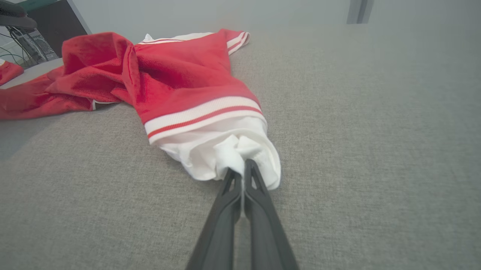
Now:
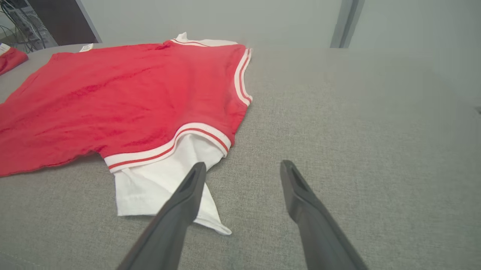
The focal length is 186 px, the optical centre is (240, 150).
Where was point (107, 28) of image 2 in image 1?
hidden
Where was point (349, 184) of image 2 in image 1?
[444, 176]
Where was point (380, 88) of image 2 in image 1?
[434, 53]
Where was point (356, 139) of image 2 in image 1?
[430, 112]
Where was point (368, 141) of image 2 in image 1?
[448, 113]
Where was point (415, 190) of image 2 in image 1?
out of view
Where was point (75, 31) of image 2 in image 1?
hidden
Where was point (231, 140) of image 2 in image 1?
moved
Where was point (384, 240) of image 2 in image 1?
out of view
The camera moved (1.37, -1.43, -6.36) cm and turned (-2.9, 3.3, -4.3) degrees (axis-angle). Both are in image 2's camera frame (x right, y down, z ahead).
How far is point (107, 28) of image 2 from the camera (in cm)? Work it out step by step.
In image 1: hidden, so can't triangulate
Depth ≈ 77.1 cm
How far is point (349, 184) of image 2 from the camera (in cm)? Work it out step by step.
In image 1: (444, 176)
Lens distortion: too large to triangulate
Depth ≈ 18.6 cm
